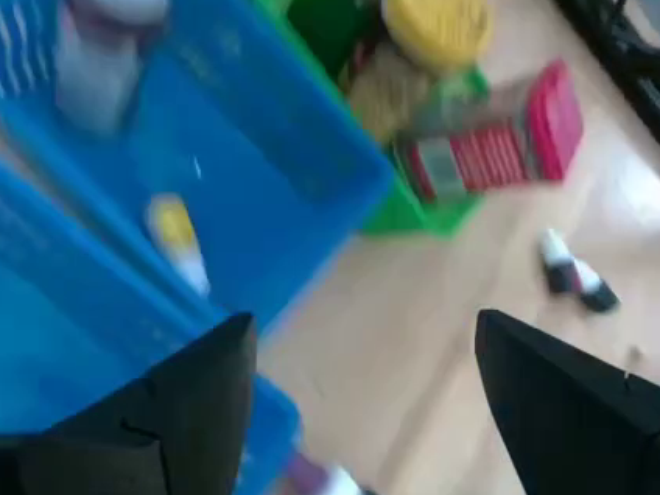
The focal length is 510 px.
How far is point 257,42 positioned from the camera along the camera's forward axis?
0.710 ft

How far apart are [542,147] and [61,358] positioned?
0.716 feet

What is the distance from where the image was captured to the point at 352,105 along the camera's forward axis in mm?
233

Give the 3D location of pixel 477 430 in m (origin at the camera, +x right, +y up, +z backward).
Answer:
(0.084, -0.104, -0.291)

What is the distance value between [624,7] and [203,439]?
0.65 meters

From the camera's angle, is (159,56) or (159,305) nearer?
(159,305)

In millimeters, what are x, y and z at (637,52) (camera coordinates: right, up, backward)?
(303, 193, -498)

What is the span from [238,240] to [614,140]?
40.4 centimetres

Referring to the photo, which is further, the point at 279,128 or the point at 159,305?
the point at 279,128

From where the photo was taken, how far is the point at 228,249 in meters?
0.24

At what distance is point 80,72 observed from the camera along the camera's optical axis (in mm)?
178

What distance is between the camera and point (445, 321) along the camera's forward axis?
301mm

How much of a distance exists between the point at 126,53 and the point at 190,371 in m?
0.14

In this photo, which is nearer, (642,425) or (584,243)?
(642,425)

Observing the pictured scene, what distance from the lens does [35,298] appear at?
0.19 metres

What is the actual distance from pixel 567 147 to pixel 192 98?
0.18 metres

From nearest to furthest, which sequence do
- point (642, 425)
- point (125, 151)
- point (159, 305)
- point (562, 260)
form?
point (642, 425) → point (159, 305) → point (125, 151) → point (562, 260)

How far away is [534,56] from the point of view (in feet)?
1.46

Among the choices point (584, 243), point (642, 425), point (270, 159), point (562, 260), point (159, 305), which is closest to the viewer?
point (642, 425)

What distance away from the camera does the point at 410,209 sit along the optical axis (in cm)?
23.5

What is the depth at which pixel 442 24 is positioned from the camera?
194 mm

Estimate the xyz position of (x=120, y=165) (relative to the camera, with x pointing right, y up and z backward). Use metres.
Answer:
(-0.092, 0.036, -0.218)
